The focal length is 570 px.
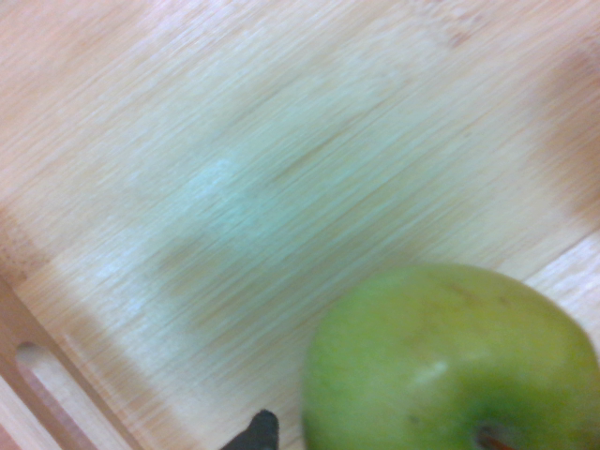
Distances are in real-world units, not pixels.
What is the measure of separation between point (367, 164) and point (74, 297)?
9.4cm

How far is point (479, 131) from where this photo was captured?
0.166 metres

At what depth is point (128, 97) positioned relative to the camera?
0.162m

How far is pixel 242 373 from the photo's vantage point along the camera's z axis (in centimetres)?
17.3

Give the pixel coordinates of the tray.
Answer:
[217, 187]

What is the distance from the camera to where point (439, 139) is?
16.6 cm

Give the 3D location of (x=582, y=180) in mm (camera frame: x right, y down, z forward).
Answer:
(82, -11, 167)

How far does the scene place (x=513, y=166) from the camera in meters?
0.167

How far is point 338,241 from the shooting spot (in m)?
0.168

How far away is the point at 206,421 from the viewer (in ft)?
0.562

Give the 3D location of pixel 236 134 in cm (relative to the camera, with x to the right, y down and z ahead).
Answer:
(-1.9, -2.5, 16.4)

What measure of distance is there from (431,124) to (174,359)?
0.336 ft

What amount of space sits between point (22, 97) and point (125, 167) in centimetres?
3.4

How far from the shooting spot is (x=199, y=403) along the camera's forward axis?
171 millimetres

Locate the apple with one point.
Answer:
(455,360)

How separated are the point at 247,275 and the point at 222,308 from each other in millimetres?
13
